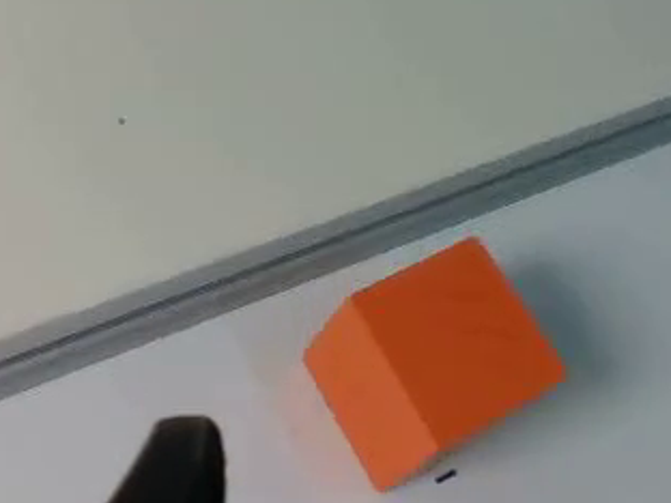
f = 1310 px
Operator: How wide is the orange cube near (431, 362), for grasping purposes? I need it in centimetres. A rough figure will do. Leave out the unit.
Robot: 7
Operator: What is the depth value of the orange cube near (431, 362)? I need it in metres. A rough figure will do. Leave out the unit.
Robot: 0.38
